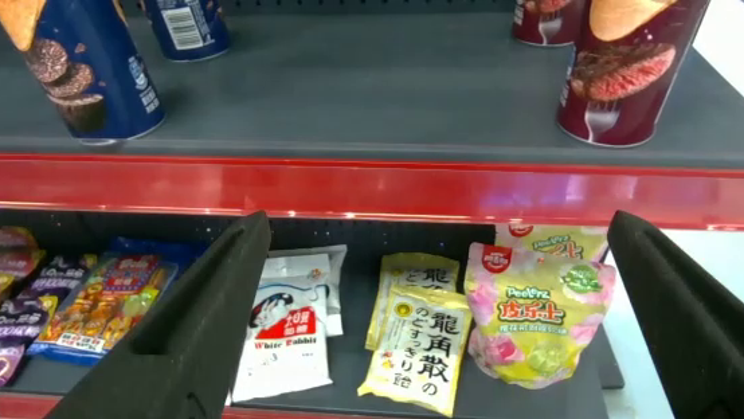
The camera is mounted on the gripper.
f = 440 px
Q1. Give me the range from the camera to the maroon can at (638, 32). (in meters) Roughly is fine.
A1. Depth: 0.23 m.

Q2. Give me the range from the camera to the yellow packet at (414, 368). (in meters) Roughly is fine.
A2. Depth: 0.61 m.

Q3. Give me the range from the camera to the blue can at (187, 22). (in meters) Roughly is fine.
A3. Depth: 0.39 m.

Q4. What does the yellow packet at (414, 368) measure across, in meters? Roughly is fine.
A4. Best guess: 0.12 m.

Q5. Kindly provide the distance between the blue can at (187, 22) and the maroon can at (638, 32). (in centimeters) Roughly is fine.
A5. Somewhere around 36 cm.

